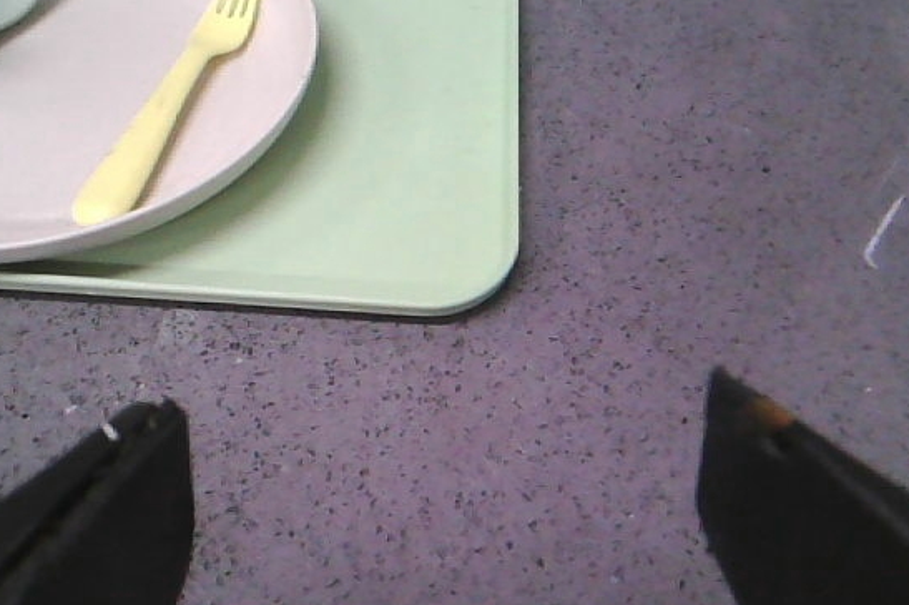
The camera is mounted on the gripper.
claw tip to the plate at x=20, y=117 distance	319 millimetres
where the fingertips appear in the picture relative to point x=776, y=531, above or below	above
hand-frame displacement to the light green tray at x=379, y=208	23 millimetres left, 37 millimetres down, 218 millimetres forward
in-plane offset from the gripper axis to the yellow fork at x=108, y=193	129 millimetres left, 29 millimetres down
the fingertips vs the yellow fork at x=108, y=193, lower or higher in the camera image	lower
